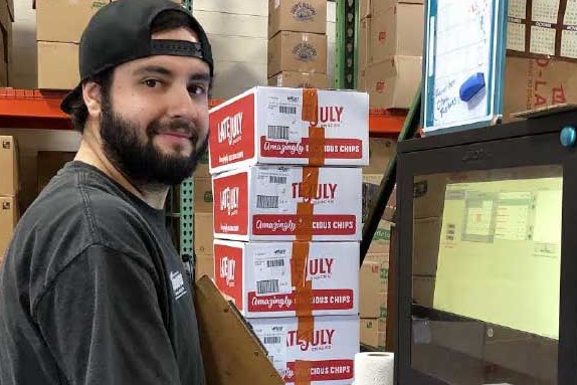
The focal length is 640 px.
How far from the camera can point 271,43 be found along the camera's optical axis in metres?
3.72

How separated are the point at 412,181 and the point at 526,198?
244 mm

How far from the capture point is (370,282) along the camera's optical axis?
3135mm

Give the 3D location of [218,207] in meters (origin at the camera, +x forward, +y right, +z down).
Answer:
(2.63, -0.29, 0.06)

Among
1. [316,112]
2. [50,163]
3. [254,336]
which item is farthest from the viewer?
[50,163]

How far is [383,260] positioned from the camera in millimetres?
3174

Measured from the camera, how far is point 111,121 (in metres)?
1.10

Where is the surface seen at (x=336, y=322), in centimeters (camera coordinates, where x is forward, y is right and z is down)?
(234, 17, 47)

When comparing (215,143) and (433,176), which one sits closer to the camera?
(433,176)

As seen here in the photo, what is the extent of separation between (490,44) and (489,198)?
0.85 feet

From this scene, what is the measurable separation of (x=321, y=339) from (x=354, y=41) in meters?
2.19

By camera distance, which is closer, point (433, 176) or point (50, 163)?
point (433, 176)

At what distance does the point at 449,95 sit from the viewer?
1172 millimetres

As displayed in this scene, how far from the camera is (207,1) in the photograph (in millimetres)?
4108

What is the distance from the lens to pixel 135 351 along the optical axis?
854 millimetres

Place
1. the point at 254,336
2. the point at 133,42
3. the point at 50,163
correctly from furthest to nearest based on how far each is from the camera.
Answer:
1. the point at 50,163
2. the point at 254,336
3. the point at 133,42

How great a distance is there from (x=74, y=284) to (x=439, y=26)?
80 centimetres

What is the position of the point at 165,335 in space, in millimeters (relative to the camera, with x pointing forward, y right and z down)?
(908, -174, 202)

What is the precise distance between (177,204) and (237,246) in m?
1.22

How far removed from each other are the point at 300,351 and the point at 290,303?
0.18 meters

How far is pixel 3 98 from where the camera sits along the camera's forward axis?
2.99 m

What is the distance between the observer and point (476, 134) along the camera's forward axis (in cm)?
100

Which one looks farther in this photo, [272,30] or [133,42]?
[272,30]
